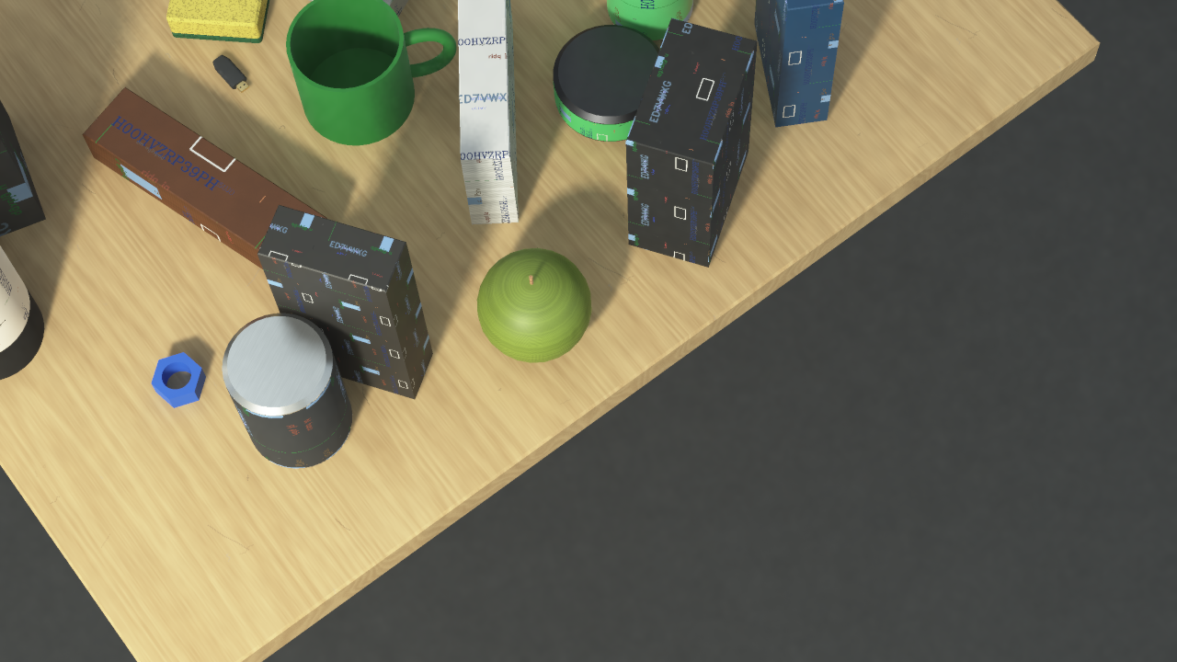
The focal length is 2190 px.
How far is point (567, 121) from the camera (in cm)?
163.3
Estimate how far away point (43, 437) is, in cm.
155.3
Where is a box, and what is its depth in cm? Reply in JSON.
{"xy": [690, 142], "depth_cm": 145.3}
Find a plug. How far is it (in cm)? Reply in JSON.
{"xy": [231, 74], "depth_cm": 166.1}
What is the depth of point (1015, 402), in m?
2.203
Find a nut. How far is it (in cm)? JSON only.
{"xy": [172, 368], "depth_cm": 156.2}
